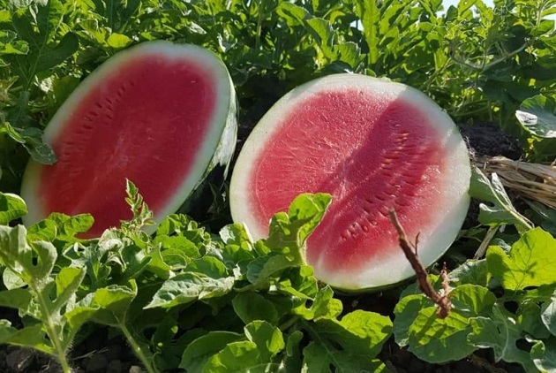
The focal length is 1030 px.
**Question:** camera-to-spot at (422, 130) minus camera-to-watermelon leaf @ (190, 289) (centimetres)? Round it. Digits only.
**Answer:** 31

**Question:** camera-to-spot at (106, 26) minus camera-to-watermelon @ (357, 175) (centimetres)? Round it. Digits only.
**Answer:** 18

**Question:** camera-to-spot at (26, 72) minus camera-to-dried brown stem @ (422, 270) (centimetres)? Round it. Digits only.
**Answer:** 45

